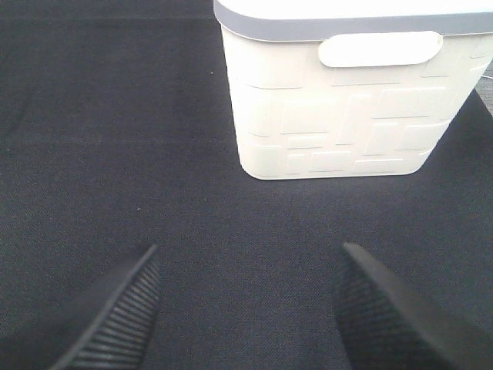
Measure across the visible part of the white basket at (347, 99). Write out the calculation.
Physical span ≈ 21.2 cm
Opposite edges: (229, 90), (472, 90)
Span in the image = 472 - 229 = 243 px
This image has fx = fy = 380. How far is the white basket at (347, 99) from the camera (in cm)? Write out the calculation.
Distance from the camera = focal length × physical span / span in the image = 380 × 21.2 / 243 = 33.2 cm
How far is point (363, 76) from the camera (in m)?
0.317
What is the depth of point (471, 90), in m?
0.339
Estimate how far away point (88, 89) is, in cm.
54.1
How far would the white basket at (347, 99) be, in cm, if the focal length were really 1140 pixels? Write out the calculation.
Distance from the camera = focal length × physical span / span in the image = 1140 × 21.2 / 243 = 99.5 cm
